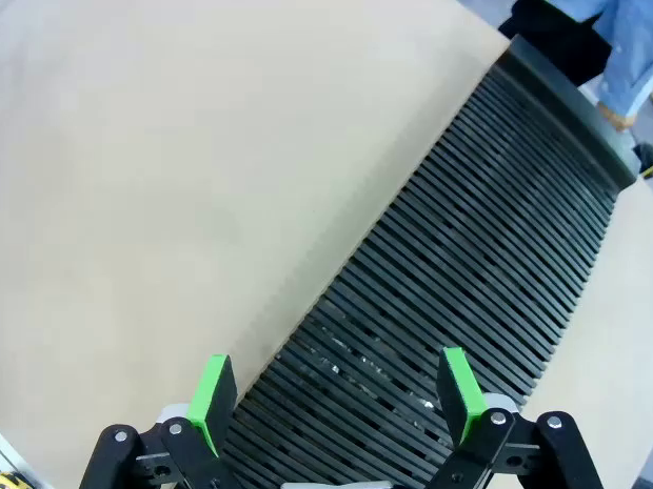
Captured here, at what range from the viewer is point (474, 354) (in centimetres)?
24.1

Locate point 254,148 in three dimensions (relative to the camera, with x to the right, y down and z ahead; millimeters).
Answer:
(-53, -71, 272)

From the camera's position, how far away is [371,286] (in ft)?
0.798

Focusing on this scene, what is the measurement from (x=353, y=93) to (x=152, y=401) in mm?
280

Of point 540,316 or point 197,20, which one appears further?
point 197,20

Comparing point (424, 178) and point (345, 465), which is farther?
point (424, 178)

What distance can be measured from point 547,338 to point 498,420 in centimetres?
20.1

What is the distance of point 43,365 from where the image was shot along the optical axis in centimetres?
22.1

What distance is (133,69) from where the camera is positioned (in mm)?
270

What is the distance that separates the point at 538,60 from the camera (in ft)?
0.897

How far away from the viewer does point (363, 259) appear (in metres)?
0.245

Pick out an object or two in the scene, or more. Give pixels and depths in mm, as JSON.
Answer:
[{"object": "rack", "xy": [477, 255], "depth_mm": 257}]

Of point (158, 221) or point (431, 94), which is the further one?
point (431, 94)

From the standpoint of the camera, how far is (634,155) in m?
0.277

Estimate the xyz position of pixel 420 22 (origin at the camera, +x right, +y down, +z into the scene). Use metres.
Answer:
(0.091, -0.216, 0.317)

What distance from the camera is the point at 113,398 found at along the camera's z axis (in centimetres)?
22.7

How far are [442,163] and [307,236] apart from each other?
112 millimetres

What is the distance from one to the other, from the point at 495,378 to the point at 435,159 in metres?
0.165
